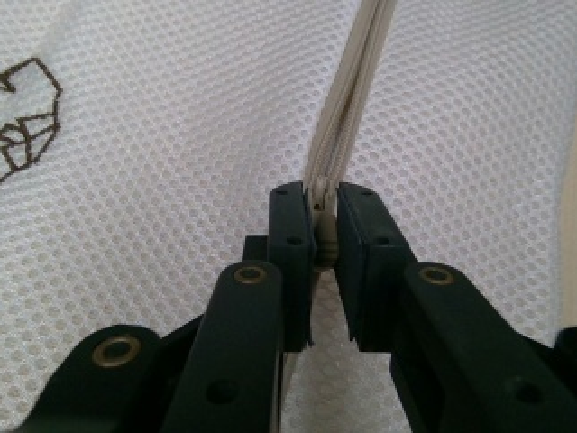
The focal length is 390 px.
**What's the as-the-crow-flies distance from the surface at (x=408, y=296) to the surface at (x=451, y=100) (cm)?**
About 10.3 cm apart.

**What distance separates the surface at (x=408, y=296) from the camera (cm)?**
It's about 7.0 cm away.

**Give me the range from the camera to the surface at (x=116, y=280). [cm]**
Its depth is about 12.2 cm.

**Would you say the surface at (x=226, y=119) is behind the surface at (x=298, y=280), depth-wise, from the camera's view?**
yes

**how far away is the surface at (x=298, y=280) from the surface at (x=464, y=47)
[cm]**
Roughly 12.8 cm.

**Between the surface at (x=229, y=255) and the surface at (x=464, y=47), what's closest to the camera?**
The surface at (x=229, y=255) is the nearer one.

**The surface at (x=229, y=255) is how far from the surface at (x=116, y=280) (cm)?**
Best guess: 3.6 cm.

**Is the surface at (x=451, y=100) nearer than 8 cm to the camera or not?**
no

